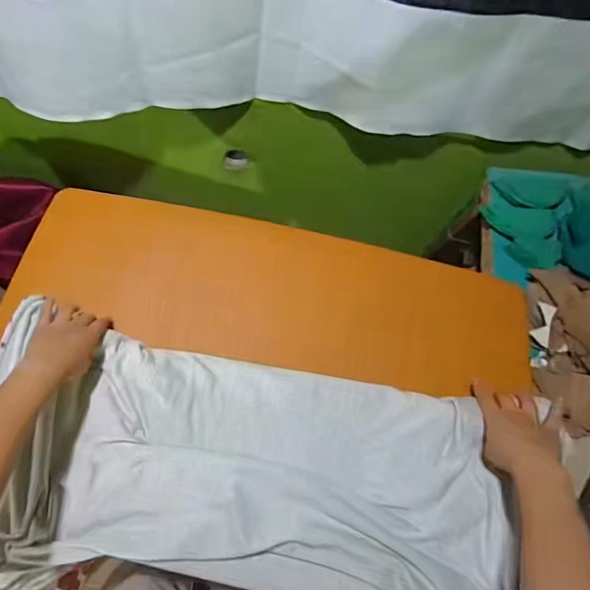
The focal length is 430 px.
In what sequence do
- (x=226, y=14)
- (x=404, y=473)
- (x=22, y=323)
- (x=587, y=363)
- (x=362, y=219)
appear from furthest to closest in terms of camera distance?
(x=362, y=219) > (x=587, y=363) > (x=226, y=14) > (x=404, y=473) > (x=22, y=323)

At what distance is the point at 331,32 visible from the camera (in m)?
0.743

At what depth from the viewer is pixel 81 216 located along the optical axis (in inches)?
25.80

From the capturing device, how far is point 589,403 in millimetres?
755

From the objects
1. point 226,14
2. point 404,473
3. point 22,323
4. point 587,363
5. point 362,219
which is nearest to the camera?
point 22,323

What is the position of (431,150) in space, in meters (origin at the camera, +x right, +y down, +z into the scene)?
(0.293, -0.319, 1.063)

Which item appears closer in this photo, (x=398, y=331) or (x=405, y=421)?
(x=405, y=421)

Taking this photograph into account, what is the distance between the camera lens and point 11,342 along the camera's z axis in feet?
1.639

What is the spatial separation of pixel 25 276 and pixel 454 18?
2.446 feet

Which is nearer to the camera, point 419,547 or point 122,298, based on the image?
point 419,547

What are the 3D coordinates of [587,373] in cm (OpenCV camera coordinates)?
(46.4, 13.4, 79.1)

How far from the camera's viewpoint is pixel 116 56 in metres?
0.729

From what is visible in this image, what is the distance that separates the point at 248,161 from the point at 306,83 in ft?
0.953

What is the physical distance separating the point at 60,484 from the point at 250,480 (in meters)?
0.229

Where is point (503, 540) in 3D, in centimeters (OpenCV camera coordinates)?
(23.7, 29.1, 53.9)

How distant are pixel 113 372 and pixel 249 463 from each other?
0.208m

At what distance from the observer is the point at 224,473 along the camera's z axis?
503 millimetres

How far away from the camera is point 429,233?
4.056ft

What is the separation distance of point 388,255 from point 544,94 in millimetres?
369

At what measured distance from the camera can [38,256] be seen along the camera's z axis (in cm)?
60.2

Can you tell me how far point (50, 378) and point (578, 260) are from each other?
0.883m

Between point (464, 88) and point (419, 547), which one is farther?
point (464, 88)

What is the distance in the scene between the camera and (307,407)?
0.569 metres
